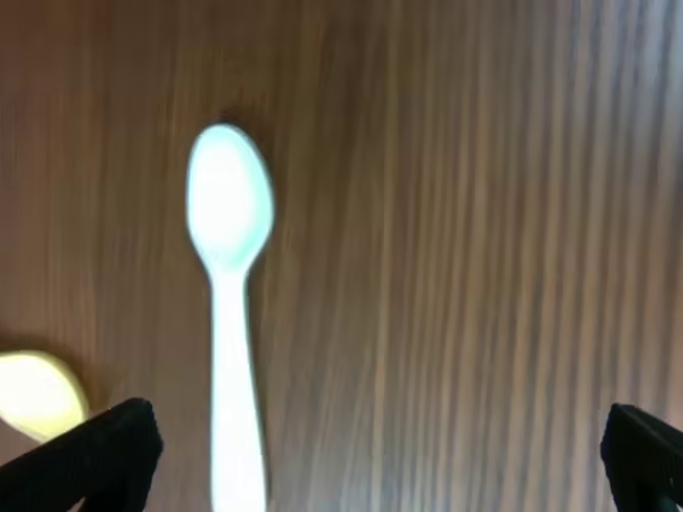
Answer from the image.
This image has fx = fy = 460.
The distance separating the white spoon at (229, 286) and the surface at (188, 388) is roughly 4.9 cm.
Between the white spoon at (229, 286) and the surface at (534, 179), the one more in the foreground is the surface at (534, 179).
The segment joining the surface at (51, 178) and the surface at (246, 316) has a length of 10.6 cm.
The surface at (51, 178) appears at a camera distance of 20.9 cm.
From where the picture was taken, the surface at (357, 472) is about 18.3 cm away.
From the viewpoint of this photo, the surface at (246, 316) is 19.0 cm away.
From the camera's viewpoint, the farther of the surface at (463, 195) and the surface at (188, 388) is the surface at (188, 388).
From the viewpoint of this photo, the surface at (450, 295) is 17.1 cm away.
